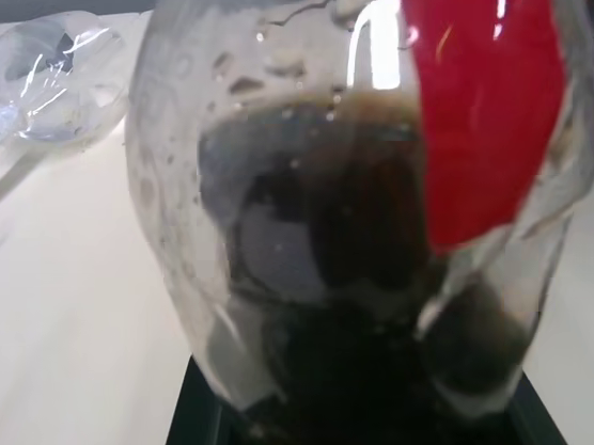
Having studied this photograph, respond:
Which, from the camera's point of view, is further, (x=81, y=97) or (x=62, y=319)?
(x=81, y=97)

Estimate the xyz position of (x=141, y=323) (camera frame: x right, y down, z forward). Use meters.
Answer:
(-0.060, 0.039, 0.163)

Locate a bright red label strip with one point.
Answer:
(481,98)

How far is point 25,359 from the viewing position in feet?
0.51

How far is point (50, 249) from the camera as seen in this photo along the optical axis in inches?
7.86

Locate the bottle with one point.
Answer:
(363, 216)

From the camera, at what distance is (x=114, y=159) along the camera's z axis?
25.8 centimetres

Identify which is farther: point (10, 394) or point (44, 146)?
point (44, 146)

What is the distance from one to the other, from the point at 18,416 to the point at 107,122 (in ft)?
0.66

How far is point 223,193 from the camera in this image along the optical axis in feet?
0.42

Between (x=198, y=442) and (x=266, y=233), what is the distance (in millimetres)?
63

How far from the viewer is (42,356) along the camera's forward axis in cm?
15.4

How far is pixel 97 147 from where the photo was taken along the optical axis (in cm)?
26.9

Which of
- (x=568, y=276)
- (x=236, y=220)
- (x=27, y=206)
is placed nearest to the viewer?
(x=236, y=220)

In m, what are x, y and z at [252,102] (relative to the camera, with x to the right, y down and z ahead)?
(-0.015, -0.040, 0.140)

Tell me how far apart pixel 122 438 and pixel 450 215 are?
0.12 m

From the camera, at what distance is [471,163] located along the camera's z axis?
148 mm

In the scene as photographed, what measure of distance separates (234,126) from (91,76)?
0.19 meters

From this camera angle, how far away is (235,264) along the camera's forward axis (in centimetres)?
11.8

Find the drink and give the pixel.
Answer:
(353, 323)
